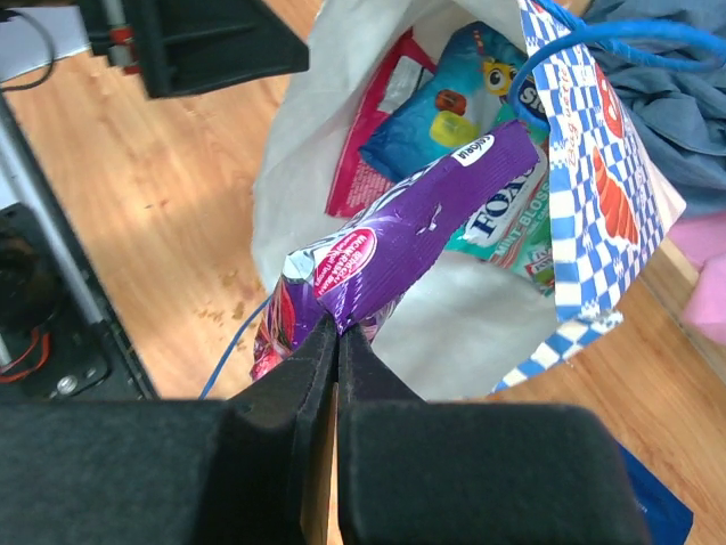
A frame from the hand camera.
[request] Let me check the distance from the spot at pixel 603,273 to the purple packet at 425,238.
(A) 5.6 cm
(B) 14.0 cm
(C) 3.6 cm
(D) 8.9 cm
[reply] (B)
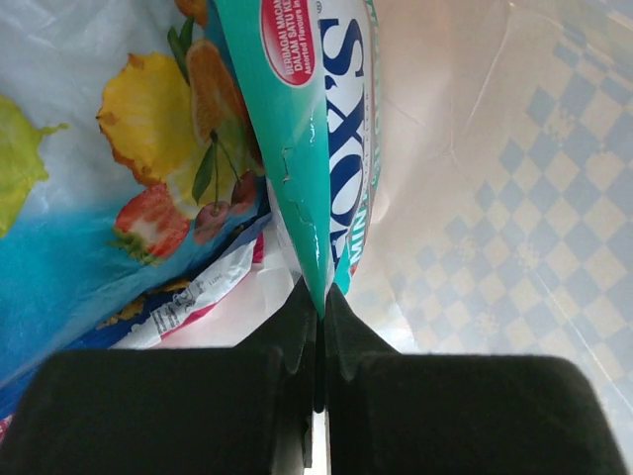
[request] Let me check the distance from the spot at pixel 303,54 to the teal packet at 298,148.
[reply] 2.5 cm
